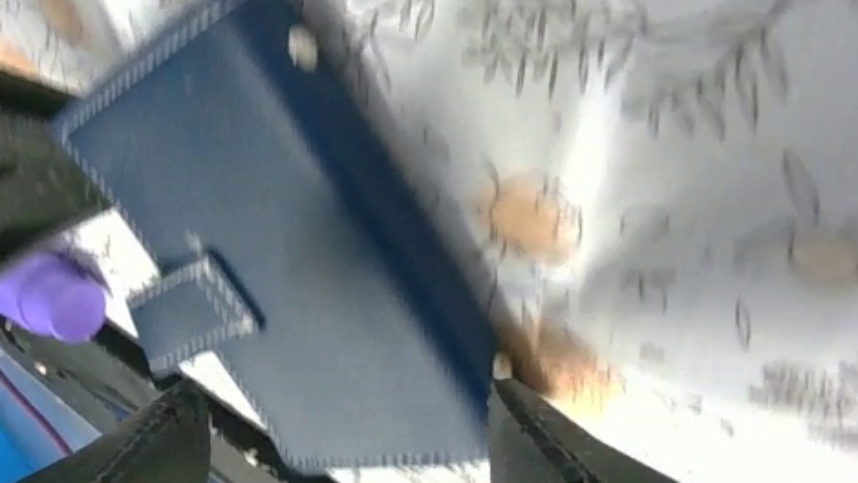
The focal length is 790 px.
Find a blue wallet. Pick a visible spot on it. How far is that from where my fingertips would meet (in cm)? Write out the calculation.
Where the fingertips would meet: pixel (347, 394), depth ~ 14.9 cm
Blue wallet: pixel (313, 288), depth ~ 16.1 cm
Forward = object depth - fingertip depth = 16.1 - 14.9 = 1.2 cm
Right of the fingertips ~ -0.7 cm
Down from the fingertips ~ -2.0 cm
Straight-line distance = sqrt(forward**2 + right**2 + down**2) = sqrt(1.2**2 + (-0.7)**2 + (-2.0)**2) = 2.4 cm
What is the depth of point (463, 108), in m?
0.134
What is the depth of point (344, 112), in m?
0.145
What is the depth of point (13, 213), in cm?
19.1
